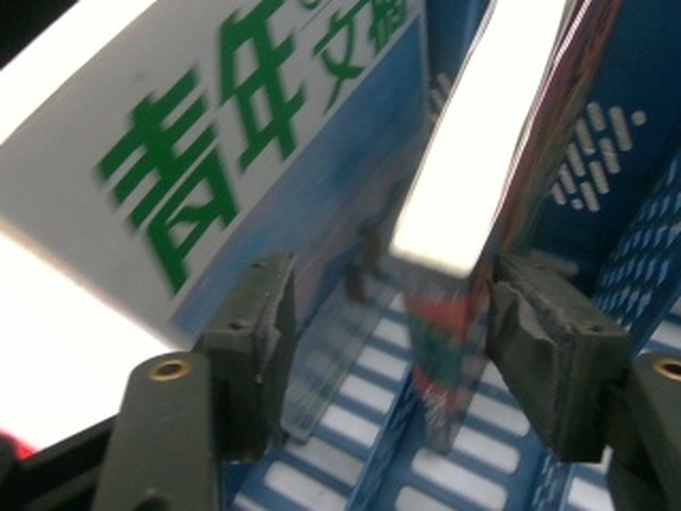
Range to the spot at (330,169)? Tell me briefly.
19.9 centimetres, roughly.

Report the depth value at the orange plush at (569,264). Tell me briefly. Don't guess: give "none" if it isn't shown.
none

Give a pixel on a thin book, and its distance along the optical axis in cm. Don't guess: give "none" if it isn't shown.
(454,213), 8.7 centimetres

